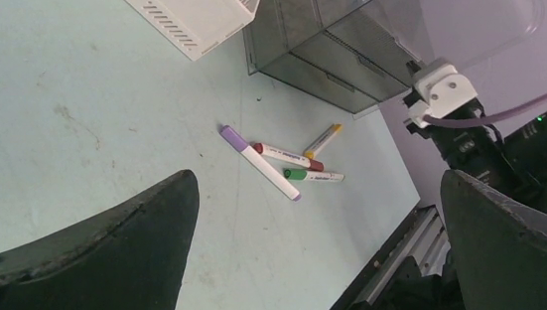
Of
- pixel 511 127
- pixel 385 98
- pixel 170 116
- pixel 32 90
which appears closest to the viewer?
pixel 32 90

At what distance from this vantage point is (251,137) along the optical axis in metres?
0.483

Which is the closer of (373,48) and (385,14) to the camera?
(385,14)

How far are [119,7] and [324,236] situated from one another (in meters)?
0.333

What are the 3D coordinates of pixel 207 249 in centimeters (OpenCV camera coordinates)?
(-5.5, 8.1, 38.2)

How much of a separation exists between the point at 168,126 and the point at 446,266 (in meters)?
0.377

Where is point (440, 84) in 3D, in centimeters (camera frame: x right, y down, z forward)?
(15.6, -6.5, 38.1)

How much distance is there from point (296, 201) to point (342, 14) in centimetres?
22.1

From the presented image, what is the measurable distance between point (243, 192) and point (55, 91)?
192 millimetres

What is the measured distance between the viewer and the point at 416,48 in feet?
1.699

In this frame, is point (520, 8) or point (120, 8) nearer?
point (120, 8)

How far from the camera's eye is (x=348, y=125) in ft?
2.245

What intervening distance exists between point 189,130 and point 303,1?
0.201 metres

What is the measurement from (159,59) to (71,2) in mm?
86

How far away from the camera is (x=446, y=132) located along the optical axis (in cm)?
44.6

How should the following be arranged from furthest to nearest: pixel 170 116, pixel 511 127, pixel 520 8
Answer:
pixel 511 127, pixel 520 8, pixel 170 116

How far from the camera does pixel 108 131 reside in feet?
1.154

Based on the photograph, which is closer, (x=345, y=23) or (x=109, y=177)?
(x=109, y=177)

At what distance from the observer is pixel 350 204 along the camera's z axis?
23.55 inches

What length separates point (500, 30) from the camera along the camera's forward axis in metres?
0.491

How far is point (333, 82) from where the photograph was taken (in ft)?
1.868

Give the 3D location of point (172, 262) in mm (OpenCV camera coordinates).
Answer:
(-29, 31, 131)

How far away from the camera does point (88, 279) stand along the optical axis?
0.087 meters
